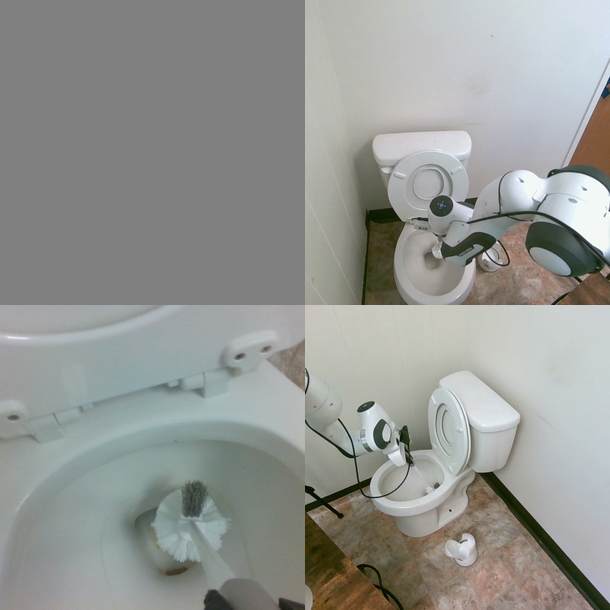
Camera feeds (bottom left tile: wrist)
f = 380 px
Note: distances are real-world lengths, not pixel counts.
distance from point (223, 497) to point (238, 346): 23.2 cm
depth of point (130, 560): 49.1 cm
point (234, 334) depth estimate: 25.6 cm
